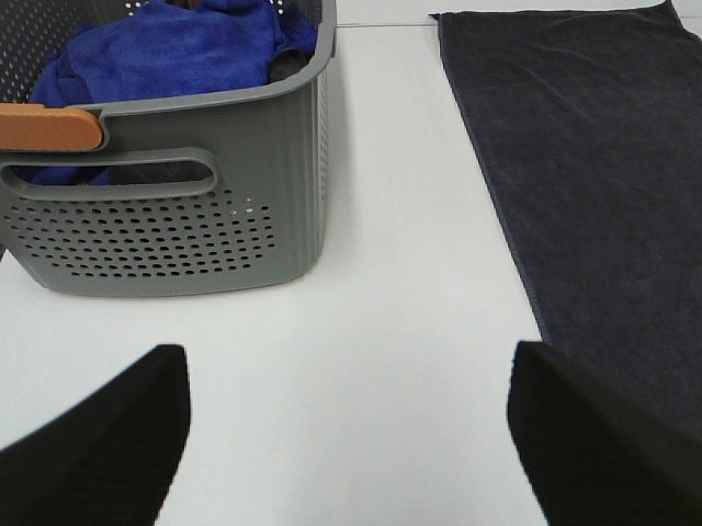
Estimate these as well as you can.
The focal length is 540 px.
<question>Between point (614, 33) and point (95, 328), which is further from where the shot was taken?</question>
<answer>point (614, 33)</answer>
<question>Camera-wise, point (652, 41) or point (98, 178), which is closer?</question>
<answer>point (98, 178)</answer>
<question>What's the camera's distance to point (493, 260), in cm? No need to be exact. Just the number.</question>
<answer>45</answer>
